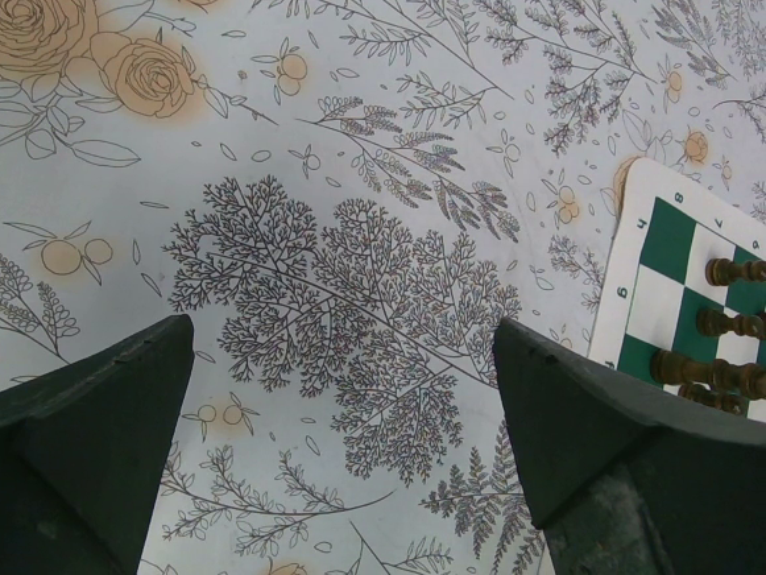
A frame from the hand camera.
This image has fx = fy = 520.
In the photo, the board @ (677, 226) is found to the right of the gripper.
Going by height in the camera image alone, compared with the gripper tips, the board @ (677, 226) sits higher.
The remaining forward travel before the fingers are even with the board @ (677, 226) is 11.2 centimeters.
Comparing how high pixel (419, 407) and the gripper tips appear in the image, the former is lower.
